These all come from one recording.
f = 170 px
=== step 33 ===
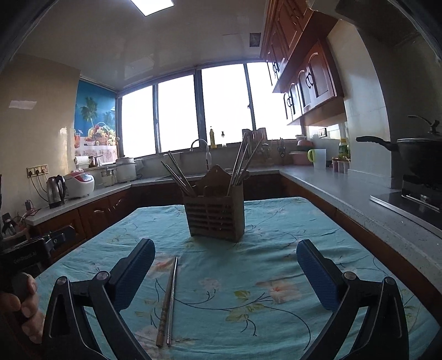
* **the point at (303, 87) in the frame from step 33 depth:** 111.5cm
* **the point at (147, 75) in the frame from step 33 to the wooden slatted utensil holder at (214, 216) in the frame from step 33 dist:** 253.3cm
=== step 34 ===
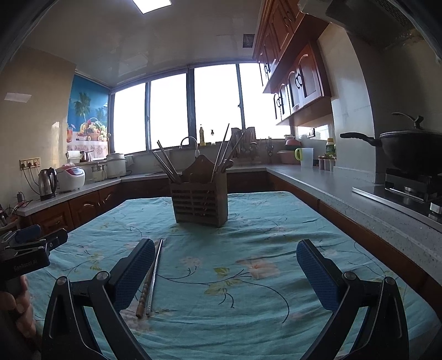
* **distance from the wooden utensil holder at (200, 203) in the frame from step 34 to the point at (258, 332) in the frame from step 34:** 33.7cm
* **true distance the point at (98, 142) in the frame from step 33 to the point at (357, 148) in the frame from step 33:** 262.9cm
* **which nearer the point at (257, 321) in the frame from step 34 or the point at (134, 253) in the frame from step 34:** The point at (134, 253) in the frame from step 34
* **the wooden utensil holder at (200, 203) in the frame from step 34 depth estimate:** 43.2cm
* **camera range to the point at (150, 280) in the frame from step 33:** 26.6cm
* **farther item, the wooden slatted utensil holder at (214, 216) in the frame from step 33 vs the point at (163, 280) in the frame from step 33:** The wooden slatted utensil holder at (214, 216) in the frame from step 33
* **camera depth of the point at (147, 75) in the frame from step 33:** 189.5cm
